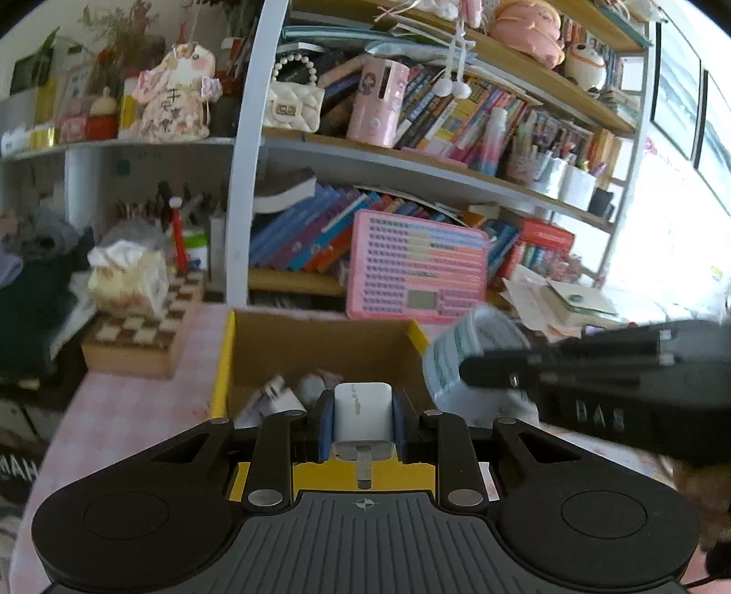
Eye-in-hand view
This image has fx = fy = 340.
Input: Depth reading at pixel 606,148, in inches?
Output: 27.1
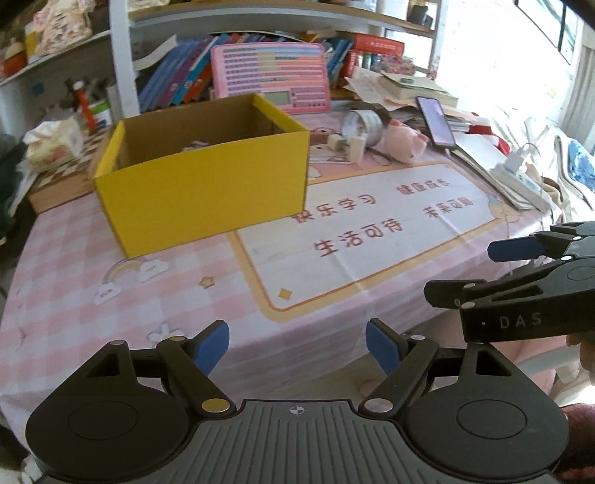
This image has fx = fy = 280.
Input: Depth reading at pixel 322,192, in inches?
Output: 16.2
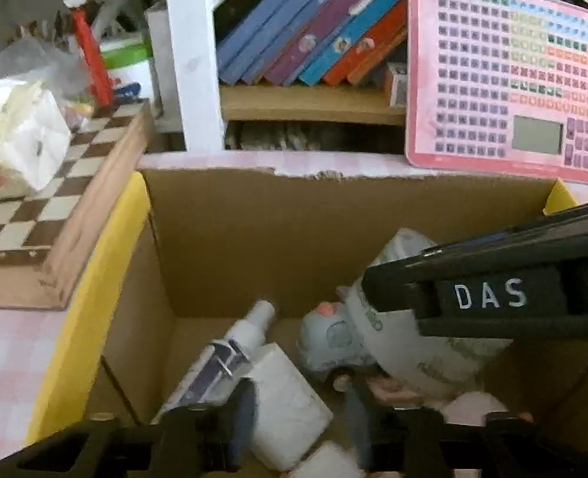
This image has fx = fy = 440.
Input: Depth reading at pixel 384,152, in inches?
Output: 20.1
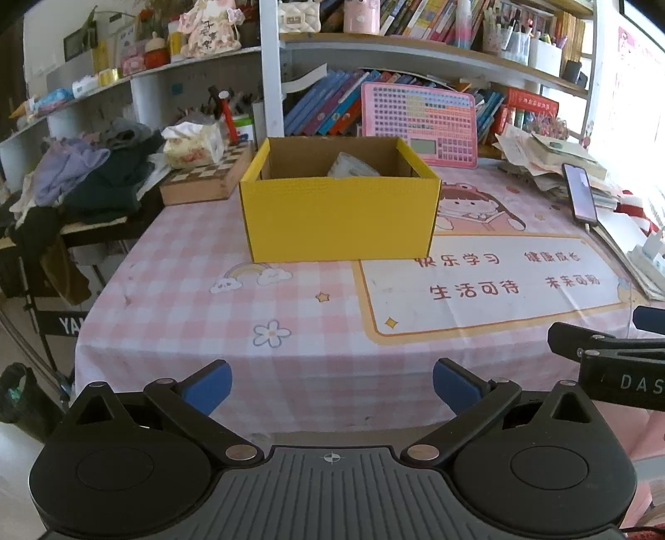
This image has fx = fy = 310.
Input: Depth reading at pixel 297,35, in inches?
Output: 21.4
